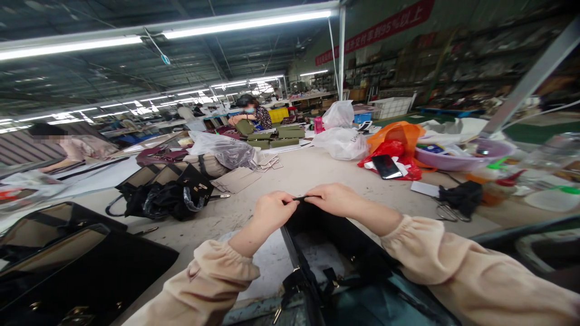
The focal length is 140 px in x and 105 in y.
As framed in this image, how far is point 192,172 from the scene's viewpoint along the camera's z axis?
646 mm

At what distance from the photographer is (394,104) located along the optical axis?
329.0 cm

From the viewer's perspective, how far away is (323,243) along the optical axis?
41.3 centimetres

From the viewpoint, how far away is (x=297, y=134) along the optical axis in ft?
4.14

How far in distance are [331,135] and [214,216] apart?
843mm

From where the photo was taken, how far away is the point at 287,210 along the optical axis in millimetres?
268

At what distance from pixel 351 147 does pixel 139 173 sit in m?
1.02

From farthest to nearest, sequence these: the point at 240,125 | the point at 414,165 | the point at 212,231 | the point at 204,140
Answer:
the point at 240,125, the point at 204,140, the point at 414,165, the point at 212,231

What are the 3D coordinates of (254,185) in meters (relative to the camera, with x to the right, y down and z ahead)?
(-0.165, 0.128, 0.736)

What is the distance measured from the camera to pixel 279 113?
4.96 m

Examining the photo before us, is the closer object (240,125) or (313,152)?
(313,152)

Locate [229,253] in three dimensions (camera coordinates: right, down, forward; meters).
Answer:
(-0.084, 0.172, 0.210)

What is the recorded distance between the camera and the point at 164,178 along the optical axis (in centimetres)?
60.0

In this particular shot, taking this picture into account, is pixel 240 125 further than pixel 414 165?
Yes

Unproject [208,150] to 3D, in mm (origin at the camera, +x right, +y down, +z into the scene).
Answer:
(-405, -116, 735)

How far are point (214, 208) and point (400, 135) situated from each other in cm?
109.2

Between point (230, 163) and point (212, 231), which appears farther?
point (230, 163)

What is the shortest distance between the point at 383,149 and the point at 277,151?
0.69 meters

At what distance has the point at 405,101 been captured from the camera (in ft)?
11.22

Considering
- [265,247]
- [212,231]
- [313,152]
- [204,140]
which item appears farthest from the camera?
[313,152]

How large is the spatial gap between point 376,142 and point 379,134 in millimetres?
51

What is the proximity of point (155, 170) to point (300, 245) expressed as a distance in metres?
0.79

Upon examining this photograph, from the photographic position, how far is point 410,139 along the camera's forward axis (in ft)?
2.06
